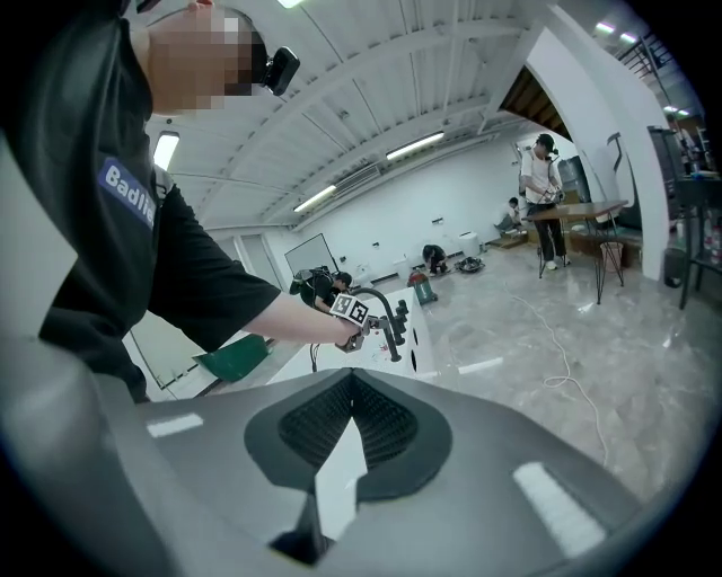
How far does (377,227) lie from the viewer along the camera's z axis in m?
4.680

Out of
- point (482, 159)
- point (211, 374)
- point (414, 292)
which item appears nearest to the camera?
point (414, 292)

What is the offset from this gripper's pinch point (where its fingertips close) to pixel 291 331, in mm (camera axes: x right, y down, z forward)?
(-146, 58, 265)

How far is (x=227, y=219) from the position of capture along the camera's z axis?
10.357 feet

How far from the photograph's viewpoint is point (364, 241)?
492.2 cm

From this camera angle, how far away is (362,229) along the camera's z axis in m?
4.825

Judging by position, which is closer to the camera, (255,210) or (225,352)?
(225,352)

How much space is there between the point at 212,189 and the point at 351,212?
3534mm

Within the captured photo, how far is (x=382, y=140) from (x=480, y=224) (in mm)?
3173

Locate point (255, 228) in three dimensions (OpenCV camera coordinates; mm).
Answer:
(-2742, -1502, 4048)

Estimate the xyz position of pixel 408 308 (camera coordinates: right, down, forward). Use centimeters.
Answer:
(33.9, 16.1, 110.0)

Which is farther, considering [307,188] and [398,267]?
[398,267]

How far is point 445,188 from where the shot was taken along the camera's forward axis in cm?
380.7

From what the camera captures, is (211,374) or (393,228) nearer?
(211,374)

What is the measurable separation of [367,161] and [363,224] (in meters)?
1.730

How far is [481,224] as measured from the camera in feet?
12.343

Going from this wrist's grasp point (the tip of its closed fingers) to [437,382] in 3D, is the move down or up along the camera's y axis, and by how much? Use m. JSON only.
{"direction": "down", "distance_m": 0.655}

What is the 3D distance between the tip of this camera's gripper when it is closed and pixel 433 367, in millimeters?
1406

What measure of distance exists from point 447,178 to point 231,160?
15.255ft

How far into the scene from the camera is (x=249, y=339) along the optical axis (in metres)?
2.625

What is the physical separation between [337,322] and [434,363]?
3.890 ft

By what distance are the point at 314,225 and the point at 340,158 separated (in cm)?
263.3

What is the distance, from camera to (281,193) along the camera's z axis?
340.4 cm

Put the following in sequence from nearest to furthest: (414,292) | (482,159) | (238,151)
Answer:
(414,292) → (238,151) → (482,159)

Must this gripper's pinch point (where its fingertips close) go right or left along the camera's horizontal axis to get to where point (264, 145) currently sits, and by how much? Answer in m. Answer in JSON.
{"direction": "left", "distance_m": 1.315}

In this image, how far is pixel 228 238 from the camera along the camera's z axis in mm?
3424

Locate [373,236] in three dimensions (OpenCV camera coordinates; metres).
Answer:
(0.462, -1.388, 4.784)
